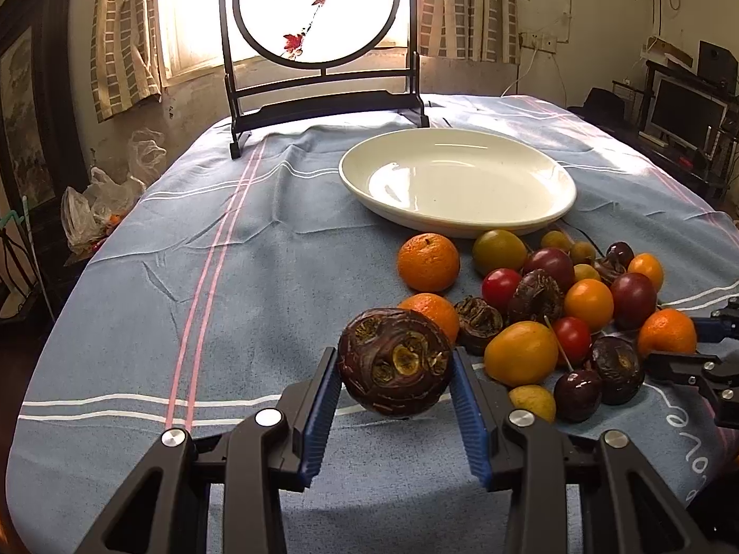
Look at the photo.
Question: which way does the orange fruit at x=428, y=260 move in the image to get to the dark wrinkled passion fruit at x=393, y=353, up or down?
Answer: down

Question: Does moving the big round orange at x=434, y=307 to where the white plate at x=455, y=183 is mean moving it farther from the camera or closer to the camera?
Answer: farther

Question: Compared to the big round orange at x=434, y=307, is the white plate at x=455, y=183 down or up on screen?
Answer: up

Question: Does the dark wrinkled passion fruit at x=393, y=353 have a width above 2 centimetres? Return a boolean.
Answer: true

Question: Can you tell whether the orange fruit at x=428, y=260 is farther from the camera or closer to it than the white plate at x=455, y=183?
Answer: closer

